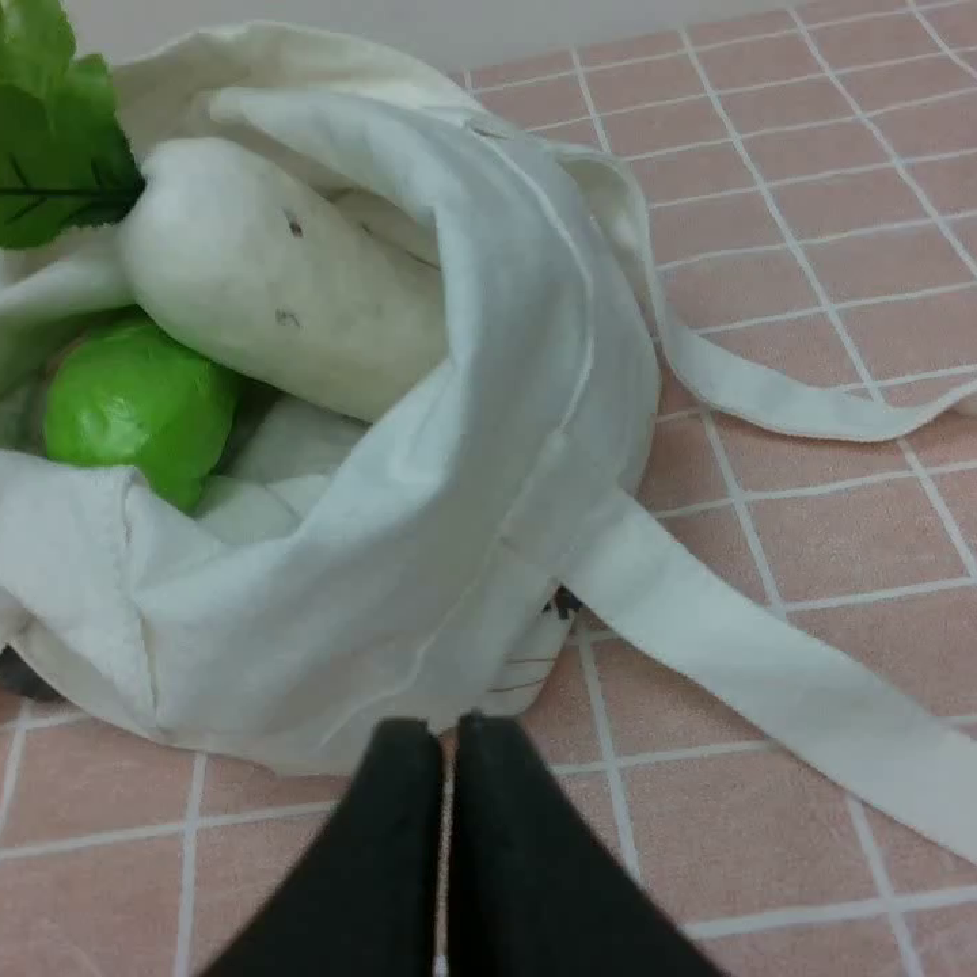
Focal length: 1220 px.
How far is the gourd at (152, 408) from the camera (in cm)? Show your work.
Real span ≈ 4.8 cm
Endpoints: (54, 370), (229, 438)
Span in pixels = √((229 − 54)² + (438 − 370)²) = 188 px
Distance = focal length × real span ÷ span in pixels = 1220 × 4.8 ÷ 188 = 31.1 cm
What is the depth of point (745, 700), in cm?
27.1
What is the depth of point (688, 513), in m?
0.327
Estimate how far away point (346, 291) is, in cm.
31.4
